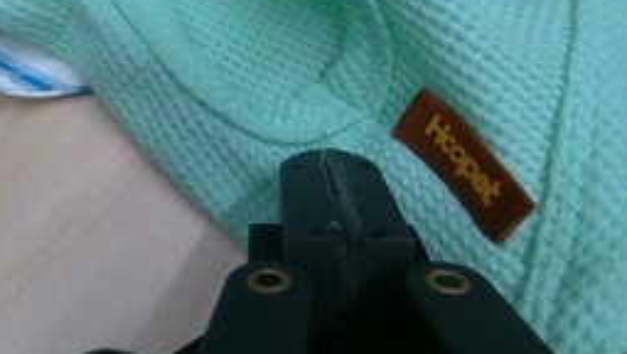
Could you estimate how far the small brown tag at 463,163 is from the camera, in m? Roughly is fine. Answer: 0.10 meters
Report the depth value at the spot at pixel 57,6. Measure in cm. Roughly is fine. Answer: 12 centimeters
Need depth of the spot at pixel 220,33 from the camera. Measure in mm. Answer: 113 millimeters
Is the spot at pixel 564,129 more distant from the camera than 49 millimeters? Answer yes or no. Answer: yes
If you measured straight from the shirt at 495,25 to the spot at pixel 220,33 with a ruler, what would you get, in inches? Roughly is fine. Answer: 2 inches
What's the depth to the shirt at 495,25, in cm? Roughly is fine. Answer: 11 centimeters
